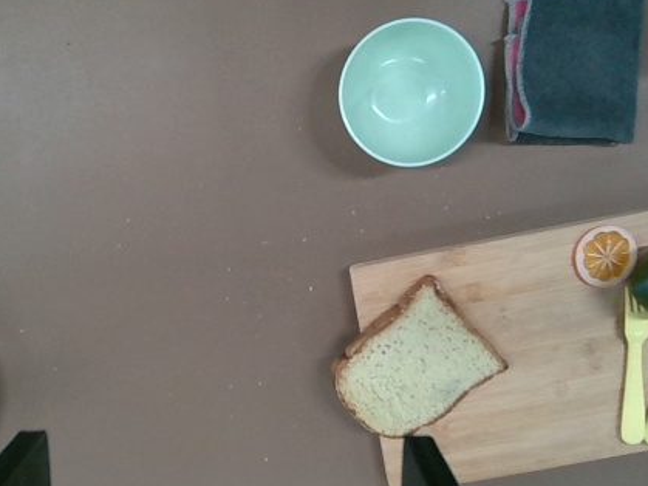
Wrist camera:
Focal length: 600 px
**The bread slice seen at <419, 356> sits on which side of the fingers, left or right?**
Right.

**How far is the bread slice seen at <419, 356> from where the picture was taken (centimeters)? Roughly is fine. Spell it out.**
Fifty-five centimetres.

